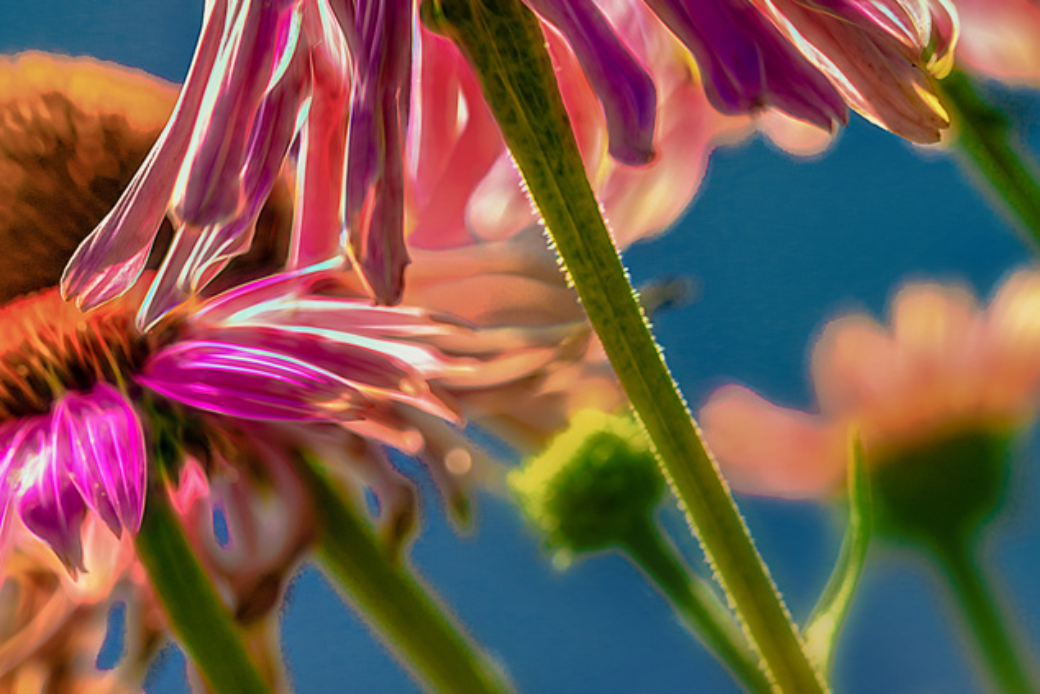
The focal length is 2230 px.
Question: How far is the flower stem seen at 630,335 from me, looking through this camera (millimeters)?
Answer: 167 millimetres.

